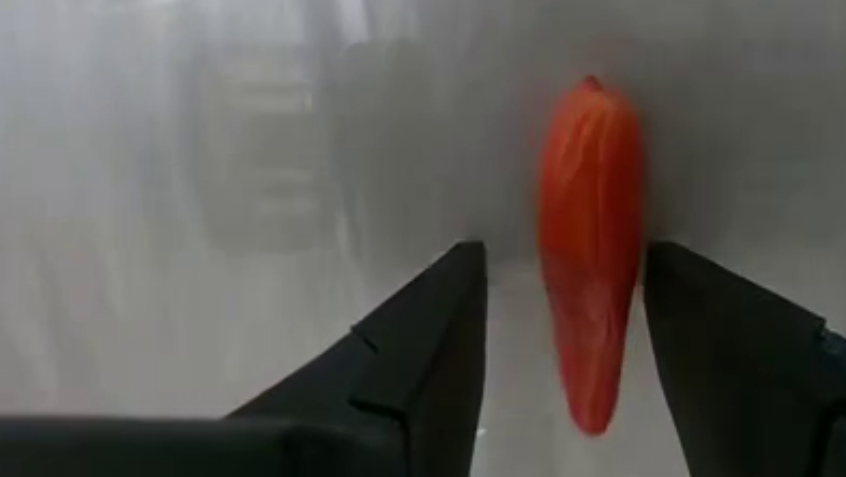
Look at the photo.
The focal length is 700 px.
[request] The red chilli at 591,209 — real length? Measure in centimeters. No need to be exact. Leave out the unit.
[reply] 5
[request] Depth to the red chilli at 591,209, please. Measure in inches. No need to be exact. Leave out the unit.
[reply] 4
